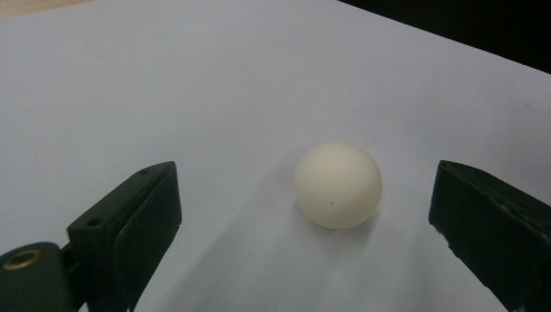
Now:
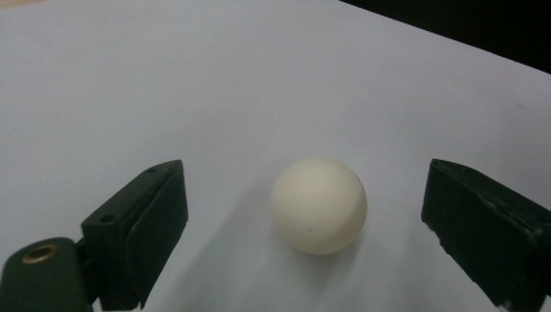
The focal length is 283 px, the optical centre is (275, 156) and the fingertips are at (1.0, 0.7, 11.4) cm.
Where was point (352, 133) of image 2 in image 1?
[365, 127]
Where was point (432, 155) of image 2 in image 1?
[440, 151]
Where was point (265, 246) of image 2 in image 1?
[287, 222]
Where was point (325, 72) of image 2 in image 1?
[335, 71]
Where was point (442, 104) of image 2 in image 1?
[450, 103]
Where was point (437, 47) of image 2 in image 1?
[442, 49]
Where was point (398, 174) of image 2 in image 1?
[409, 165]
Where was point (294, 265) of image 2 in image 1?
[313, 239]
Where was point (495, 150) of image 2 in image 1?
[501, 146]
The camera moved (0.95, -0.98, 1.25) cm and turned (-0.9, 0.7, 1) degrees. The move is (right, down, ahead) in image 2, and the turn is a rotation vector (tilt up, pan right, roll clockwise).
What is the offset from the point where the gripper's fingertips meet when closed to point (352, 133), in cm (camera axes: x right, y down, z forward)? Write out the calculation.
Same point in image 1: (365, 127)
Lens distortion: small
Without the rotation = (365, 127) rotated by (0.9, -0.7, -1) degrees = (361, 121)
Parallax in y = 121 - 133 = -12 px
Pixels from centre = 121 - 156 = -35 px
Depth = (focal length * move down - pixels from centre * move ahead) / parallax = (283 * (-0.98) - (-35) * 1.25) / (-12) = (-277.34 - (-43.75)) / (-12) = -233.59 / (-12) = 19.5 cm
Right of the camera = (x - centre x) * depth / focal length = (352 - 275) * 19.5 / 283 = 5.3 cm
Down from the camera = (y - centre y) * depth / focal length = (133 - 156) * 19.5 / 283 = -1.6 cm
From the fingertips = (right, down, depth) - fingertips = (5.3, -1.6, 19.5) - (1.0, 0.7, 11.4) = (4.3, -2.3, 8.1) cm
Between the fingers? no
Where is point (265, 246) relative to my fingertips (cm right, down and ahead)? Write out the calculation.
Same point in image 1: (287, 222)
Lens distortion: small
Without the rotation = (287, 222) rotated by (0.9, -0.7, -1) degrees = (285, 217)
Parallax in y = 217 - 246 = -29 px
Pixels from centre = 217 - 156 = 61 px
Depth = (focal length * move down - pixels from centre * move ahead) / parallax = (283 * (-0.98) - 61 * 1.25) / (-29) = (-277.34 - 76.25) / (-29) = -353.59 / (-29) = 12.2 cm
Right of the camera = (x - centre x) * depth / focal length = (265 - 275) * 12.2 / 283 = -0.4 cm
Down from the camera = (y - centre y) * depth / focal length = (246 - 156) * 12.2 / 283 = 3.9 cm
From the fingertips = (right, down, depth) - fingertips = (-0.4, 3.9, 12.2) - (1.0, 0.7, 11.4) = (-1.4, 3.2, 0.8) cm
Between the fingers? no
